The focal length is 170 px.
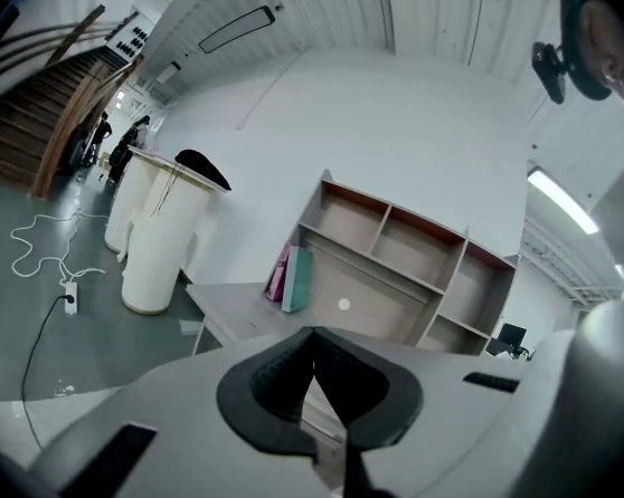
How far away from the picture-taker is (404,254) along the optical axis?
0.666 metres

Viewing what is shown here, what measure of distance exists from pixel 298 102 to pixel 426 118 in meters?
0.887

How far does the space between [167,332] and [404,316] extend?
3.619 ft

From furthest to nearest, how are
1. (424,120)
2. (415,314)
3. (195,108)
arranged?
(195,108)
(424,120)
(415,314)

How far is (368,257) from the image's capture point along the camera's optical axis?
0.585m

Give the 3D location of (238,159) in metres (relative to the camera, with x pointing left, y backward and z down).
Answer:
(0.536, -1.093, -0.660)

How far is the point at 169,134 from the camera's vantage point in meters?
1.856

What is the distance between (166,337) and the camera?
60.1cm

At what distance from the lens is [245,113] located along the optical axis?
3.932 ft

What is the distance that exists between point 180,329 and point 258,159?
1.128 metres

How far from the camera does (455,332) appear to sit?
54.1cm

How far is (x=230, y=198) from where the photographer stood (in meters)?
1.045

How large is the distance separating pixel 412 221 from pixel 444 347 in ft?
1.816

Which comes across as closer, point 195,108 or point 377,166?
point 377,166

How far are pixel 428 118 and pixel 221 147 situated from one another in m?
1.514

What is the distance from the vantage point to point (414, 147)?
705mm

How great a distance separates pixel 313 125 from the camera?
0.923 meters

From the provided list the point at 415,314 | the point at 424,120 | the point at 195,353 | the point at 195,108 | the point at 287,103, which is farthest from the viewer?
the point at 195,108

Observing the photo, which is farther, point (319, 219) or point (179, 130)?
point (179, 130)

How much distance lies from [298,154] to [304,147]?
58mm

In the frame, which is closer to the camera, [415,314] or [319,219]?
[415,314]

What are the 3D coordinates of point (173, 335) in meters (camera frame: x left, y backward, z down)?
(0.679, -0.642, 0.432)

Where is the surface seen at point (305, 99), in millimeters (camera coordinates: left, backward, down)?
(43, -991, -1091)
